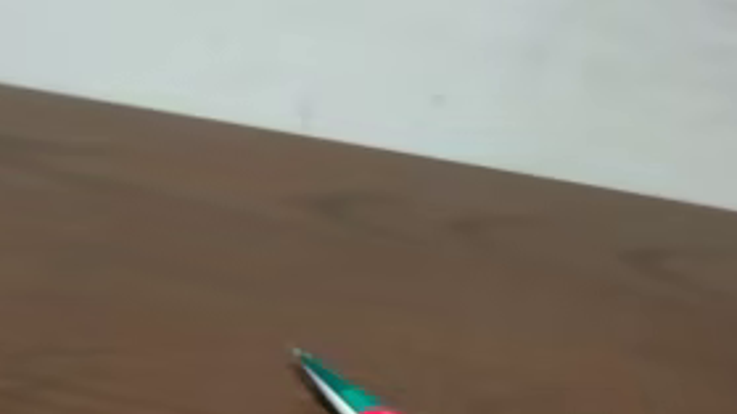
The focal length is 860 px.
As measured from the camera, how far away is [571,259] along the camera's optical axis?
0.522 meters

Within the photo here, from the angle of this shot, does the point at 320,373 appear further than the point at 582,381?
No

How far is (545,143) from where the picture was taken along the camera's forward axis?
0.617 m

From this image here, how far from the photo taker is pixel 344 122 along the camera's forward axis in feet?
2.052

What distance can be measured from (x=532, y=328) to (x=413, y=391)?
90 mm

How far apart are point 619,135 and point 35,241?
387mm

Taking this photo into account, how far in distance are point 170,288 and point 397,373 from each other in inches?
4.83

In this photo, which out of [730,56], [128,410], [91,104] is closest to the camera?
[128,410]

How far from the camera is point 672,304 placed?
19.24 inches

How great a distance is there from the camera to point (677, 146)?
60.8cm

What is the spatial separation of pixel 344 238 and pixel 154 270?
112mm

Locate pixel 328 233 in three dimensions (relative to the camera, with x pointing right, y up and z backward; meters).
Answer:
(-0.022, -0.016, -0.507)

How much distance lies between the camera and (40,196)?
0.502 metres

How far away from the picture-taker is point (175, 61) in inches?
24.36

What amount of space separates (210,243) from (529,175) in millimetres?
255

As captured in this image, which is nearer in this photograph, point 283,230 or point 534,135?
point 283,230

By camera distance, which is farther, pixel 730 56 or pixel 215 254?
pixel 730 56

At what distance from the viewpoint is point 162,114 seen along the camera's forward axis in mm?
625

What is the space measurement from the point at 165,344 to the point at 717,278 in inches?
13.44

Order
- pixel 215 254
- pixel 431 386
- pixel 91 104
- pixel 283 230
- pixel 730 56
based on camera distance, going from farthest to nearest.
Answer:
pixel 91 104, pixel 730 56, pixel 283 230, pixel 215 254, pixel 431 386

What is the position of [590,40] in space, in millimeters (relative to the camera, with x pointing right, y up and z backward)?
(151, 112, -583)

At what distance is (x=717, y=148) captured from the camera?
1.990ft

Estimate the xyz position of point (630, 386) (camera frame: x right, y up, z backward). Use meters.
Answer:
(0.130, -0.089, -0.410)
